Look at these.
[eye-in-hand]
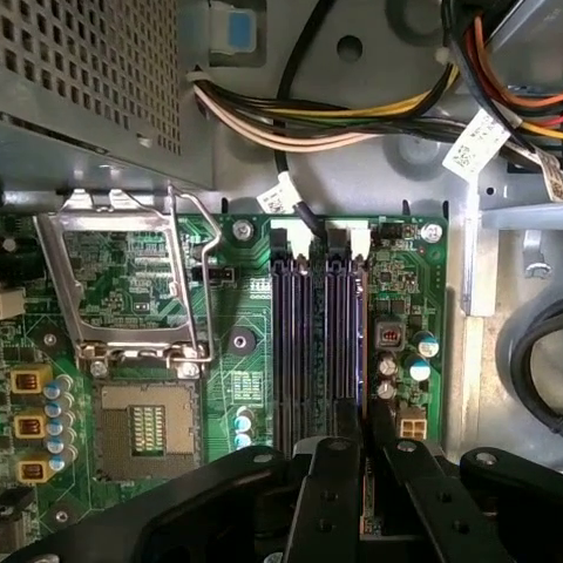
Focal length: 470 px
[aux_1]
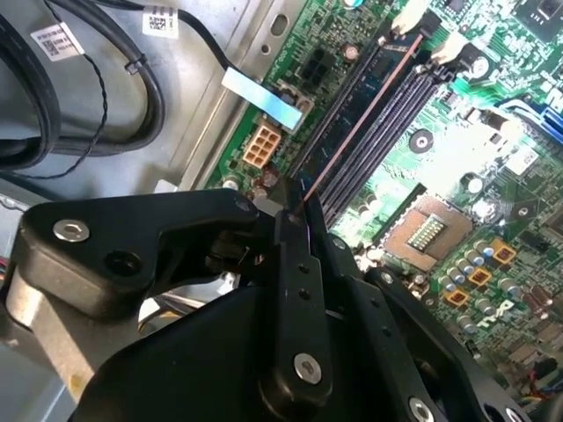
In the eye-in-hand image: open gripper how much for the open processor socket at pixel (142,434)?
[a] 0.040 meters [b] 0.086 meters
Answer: a
